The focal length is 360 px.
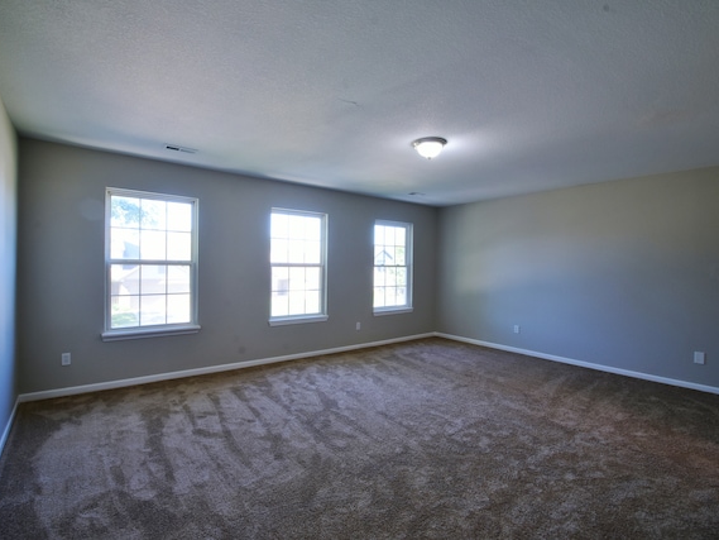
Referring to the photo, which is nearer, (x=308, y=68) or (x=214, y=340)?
(x=308, y=68)

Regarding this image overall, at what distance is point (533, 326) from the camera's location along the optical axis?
5.53 metres

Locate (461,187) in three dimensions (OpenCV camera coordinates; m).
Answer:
(1.46, -1.17, 5.19)

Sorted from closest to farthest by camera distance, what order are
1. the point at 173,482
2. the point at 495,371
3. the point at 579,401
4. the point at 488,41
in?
the point at 488,41 < the point at 173,482 < the point at 579,401 < the point at 495,371

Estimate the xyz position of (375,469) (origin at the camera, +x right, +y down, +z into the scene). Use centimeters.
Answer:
(10, 133, 238)

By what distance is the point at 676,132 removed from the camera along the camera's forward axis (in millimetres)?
3051

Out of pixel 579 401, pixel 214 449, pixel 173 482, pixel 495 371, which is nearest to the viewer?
pixel 173 482

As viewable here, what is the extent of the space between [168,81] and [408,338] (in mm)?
5343

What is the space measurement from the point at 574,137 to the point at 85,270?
4.77 m

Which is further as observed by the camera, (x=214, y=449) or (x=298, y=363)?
(x=298, y=363)

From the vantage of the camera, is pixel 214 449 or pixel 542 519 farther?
pixel 214 449

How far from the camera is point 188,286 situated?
419 centimetres

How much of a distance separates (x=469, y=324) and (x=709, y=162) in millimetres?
3669

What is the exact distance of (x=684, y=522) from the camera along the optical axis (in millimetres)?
1988

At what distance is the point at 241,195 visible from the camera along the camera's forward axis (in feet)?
14.9

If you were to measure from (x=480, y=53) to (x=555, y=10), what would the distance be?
385 mm

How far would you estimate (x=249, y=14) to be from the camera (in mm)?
1612

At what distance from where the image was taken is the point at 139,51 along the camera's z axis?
1.88 m

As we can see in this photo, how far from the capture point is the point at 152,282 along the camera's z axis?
3.93 m

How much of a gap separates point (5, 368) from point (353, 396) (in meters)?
2.93

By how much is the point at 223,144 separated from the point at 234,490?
2.87 m

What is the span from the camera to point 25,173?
127 inches

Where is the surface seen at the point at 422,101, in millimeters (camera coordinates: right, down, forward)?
(431, -1158, 2488)
